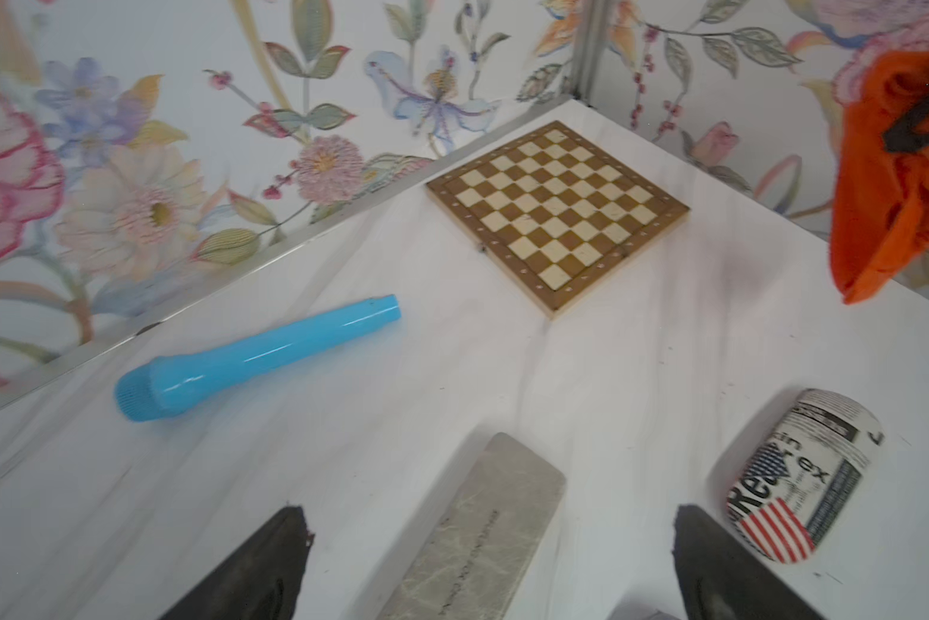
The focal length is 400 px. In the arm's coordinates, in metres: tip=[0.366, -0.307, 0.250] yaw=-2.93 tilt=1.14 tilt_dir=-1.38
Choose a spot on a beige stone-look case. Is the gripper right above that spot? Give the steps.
Beige stone-look case: pixel (470, 562)
Spot straight below the gripper: (484, 600)
Error right in the picture ≈ -0.010 m
Error up in the picture ≈ 0.021 m
Picture right, in the arm's axes = (cos(yaw), sin(yaw)) = (cos(-2.93), sin(-2.93)) = (-0.978, -0.210)
Picture up, in the arm's axes = (-sin(yaw), cos(yaw)) = (0.210, -0.978)
Move = error right × picture right + error up × picture up = -0.010 × (-0.978, -0.210) + 0.021 × (0.210, -0.978) = (0.014, -0.018) m
New position = tip + move = (0.366, -0.307) + (0.014, -0.018) = (0.380, -0.325) m
Length of the move = √(0.014² + (-0.018)²) = 0.023 m
Lined up (within 0.02 m)? 0.023 ≥ 0.02, so no
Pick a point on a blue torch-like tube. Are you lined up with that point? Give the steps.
Blue torch-like tube: pixel (253, 357)
Spot straight below the gripper: (484, 600)
Error right in the picture ≈ -0.201 m
Error up in the picture ≈ 0.164 m
Picture right, in the arm's axes = (cos(yaw), sin(yaw)) = (cos(-2.93), sin(-2.93)) = (-0.978, -0.210)
Picture up, in the arm's axes = (-sin(yaw), cos(yaw)) = (0.210, -0.978)
Move = error right × picture right + error up × picture up = -0.201 × (-0.978, -0.210) + 0.164 × (0.210, -0.978) = (0.231, -0.118) m
New position = tip + move = (0.366, -0.307) + (0.231, -0.118) = (0.597, -0.425) m
Length of the move = √(0.231² + (-0.118)²) = 0.259 m
Lined up (within 0.02 m)? 0.259 ≥ 0.02, so no
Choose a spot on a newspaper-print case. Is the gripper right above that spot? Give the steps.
Newspaper-print case: pixel (804, 474)
Spot straight below the gripper: (484, 600)
Error right in the picture ≈ 0.244 m
Error up in the picture ≈ 0.072 m
Picture right, in the arm's axes = (cos(yaw), sin(yaw)) = (cos(-2.93), sin(-2.93)) = (-0.978, -0.210)
Picture up, in the arm's axes = (-sin(yaw), cos(yaw)) = (0.210, -0.978)
Move = error right × picture right + error up × picture up = 0.244 × (-0.978, -0.210) + 0.072 × (0.210, -0.978) = (-0.224, -0.122) m
New position = tip + move = (0.366, -0.307) + (-0.224, -0.122) = (0.142, -0.429) m
Length of the move = √((-0.224)² + (-0.122)²) = 0.255 m
Lined up (within 0.02 m)? 0.255 ≥ 0.02, so no
